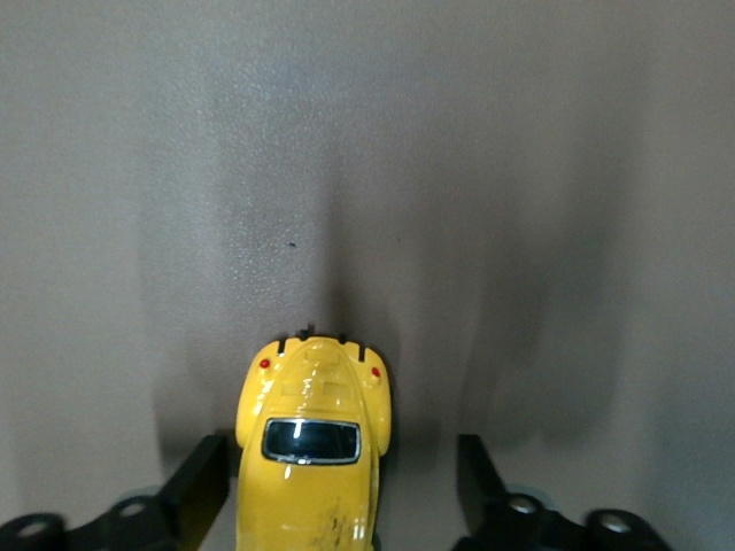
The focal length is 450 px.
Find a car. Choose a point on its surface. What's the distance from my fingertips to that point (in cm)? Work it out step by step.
Where the fingertips would meet: pixel (343, 448), depth ≈ 16.4 cm
Car: pixel (311, 454), depth ≈ 11.6 cm
Ahead = object depth − fingertip depth = 11.6 − 16.4 = -4.8 cm
Right of the fingertips ≈ -0.5 cm
Down from the fingertips ≈ -1.7 cm
Distance = √(ahead² + right² + down²) = √((-4.8)² + (-0.5)² + (-1.7)²) = 5.1 cm
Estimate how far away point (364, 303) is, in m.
0.136
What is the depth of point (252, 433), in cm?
12.2
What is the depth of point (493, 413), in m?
0.145
